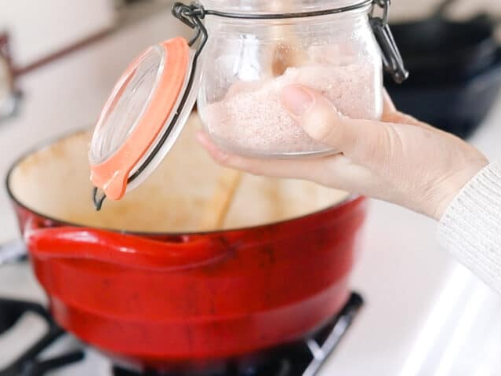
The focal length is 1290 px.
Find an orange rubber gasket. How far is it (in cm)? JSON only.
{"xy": [148, 119], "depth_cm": 71.2}
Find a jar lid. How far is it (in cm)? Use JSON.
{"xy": [141, 118], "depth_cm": 71.6}
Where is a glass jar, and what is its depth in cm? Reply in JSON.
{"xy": [248, 74], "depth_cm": 77.6}
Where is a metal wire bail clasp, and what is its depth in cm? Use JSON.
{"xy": [386, 37], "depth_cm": 80.3}
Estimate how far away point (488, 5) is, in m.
1.483
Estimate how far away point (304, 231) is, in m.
0.807
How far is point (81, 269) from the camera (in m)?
0.808
